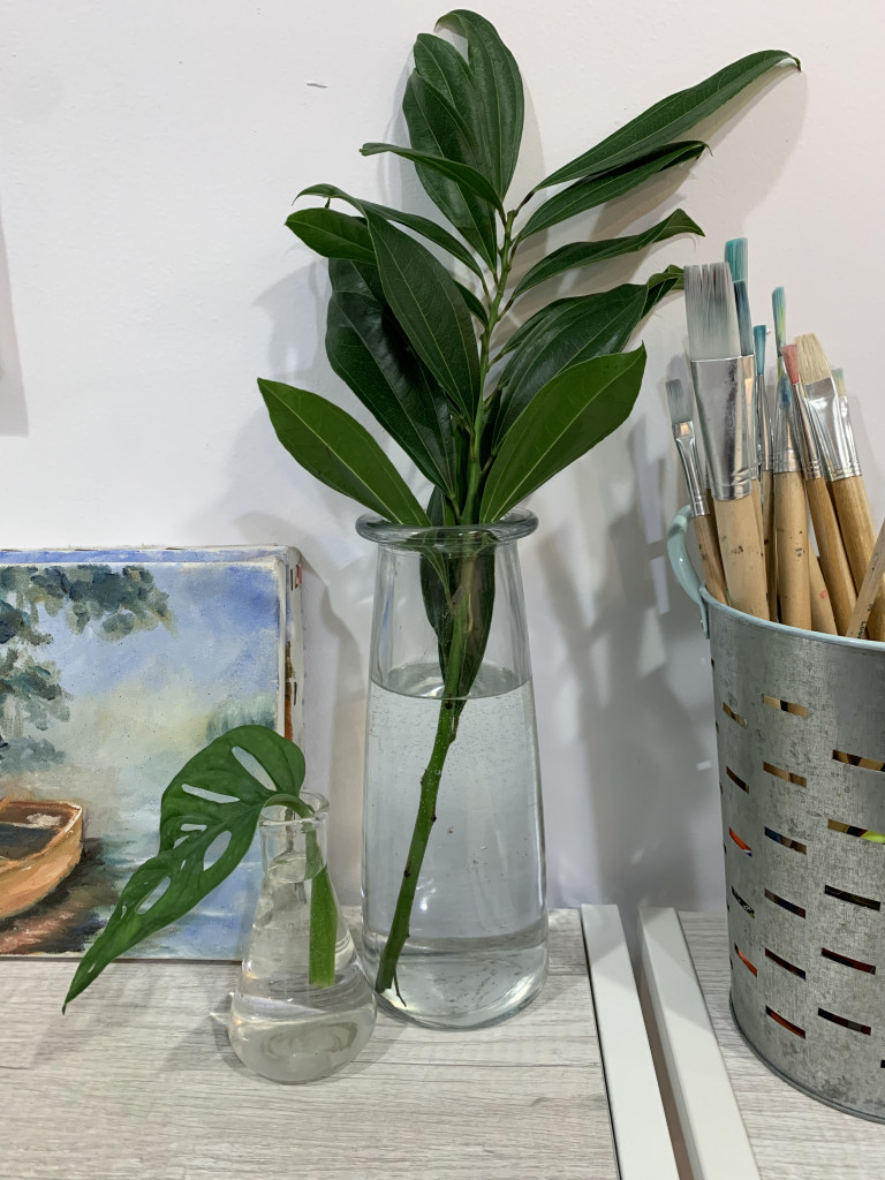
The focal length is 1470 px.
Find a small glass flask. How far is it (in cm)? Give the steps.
Position in the image: (299, 962)
Endpoints: (301, 1080), (303, 792)
Size in pixels = sqrt((303 - 301)^2 + (1080 - 792)^2) = 288 px
Actual size ≈ 13.4 cm
Depth = focal length * actual size / size in pixels = 1470 * 13.4 / 288 = 68.4 cm
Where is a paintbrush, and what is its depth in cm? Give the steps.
Position in the image: (725, 429)
Endpoints: (706, 269), (749, 612)
Size in pixels = sqrt((749 - 706)^2 + (612 - 269)^2) = 346 px
Actual size ≈ 15.0 cm
Depth = focal length * actual size / size in pixels = 1470 * 15.0 / 346 = 63.7 cm
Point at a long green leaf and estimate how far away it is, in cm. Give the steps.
Position in the image: (193, 839)
Endpoints: (65, 1004), (278, 735)
Size in pixels = sqrt((278 - 65)^2 + (1004 - 735)^2) = 343 px
Actual size ≈ 15.8 cm
Depth = focal length * actual size / size in pixels = 1470 * 15.8 / 343 = 67.7 cm
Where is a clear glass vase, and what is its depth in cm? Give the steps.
Position in the image: (452, 777)
Endpoints: (448, 529), (455, 1025)
Size in pixels = sqrt((455 - 448)^2 + (1025 - 529)^2) = 496 px
Actual size ≈ 23.9 cm
Depth = focal length * actual size / size in pixels = 1470 * 23.9 / 496 = 70.8 cm
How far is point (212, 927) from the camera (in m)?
0.778
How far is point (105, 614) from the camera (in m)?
0.772
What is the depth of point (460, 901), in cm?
71.6
